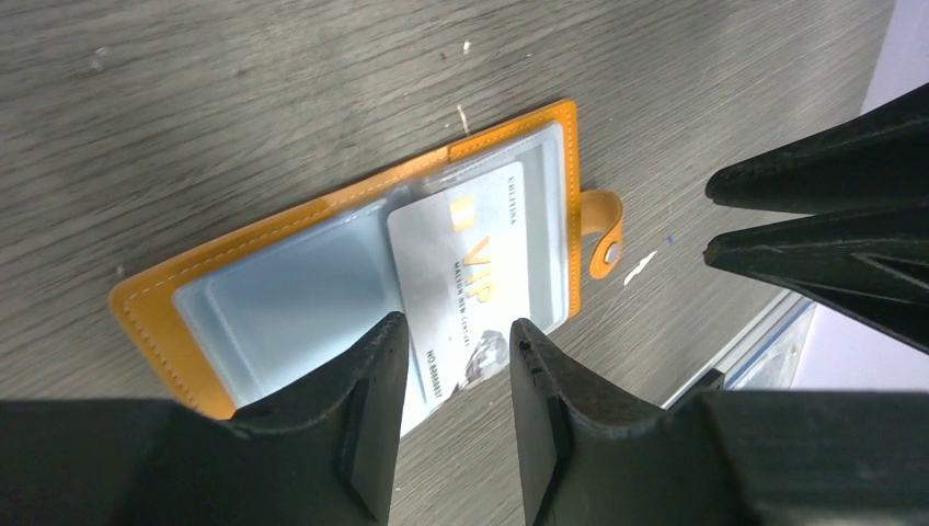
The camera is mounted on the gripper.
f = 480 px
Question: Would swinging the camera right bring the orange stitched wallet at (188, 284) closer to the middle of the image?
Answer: no

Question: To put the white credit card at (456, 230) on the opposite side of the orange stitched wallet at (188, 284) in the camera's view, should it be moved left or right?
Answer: left

